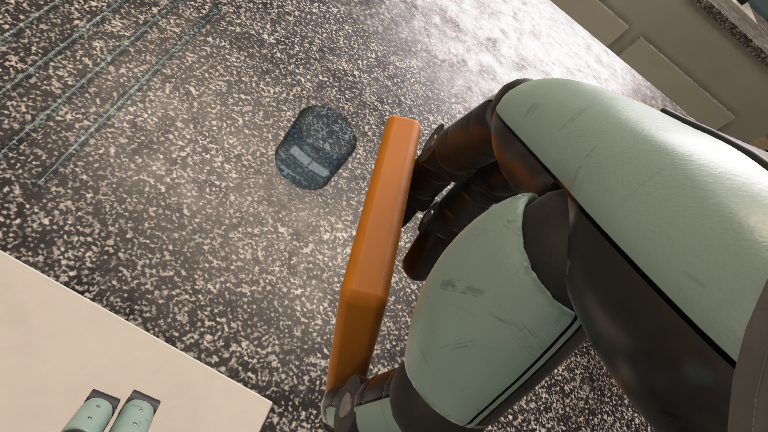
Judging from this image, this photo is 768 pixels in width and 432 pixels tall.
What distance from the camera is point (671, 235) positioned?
0.065 meters

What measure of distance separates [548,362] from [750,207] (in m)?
0.043

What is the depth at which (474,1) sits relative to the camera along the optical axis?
1.397 metres

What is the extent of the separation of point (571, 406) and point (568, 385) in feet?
0.114

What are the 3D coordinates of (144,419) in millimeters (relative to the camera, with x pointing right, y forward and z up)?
(-124, 272, -106)

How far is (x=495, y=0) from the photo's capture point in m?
1.468

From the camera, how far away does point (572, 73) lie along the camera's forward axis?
1.500m

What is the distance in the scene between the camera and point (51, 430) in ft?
1.625

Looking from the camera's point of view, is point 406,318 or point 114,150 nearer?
point 114,150

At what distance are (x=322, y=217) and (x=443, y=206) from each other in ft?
1.975

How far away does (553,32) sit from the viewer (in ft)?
5.150

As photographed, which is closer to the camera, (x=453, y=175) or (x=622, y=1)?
(x=453, y=175)

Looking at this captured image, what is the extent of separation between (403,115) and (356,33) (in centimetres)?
20.4

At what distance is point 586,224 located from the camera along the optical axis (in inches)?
3.07

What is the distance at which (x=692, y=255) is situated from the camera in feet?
0.203

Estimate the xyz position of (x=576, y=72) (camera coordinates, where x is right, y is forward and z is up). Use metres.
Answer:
(0.559, 1.517, 0.416)

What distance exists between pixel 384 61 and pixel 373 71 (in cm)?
5.0

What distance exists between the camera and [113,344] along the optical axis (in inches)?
21.93

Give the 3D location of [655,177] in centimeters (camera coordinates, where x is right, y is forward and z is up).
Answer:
(3.8, 7.3, 0.5)

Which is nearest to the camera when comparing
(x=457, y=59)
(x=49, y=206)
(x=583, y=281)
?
(x=583, y=281)

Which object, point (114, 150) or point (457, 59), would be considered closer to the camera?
point (114, 150)

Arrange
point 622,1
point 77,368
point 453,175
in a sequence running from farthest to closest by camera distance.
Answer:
point 622,1, point 77,368, point 453,175

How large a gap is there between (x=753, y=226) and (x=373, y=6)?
1169mm
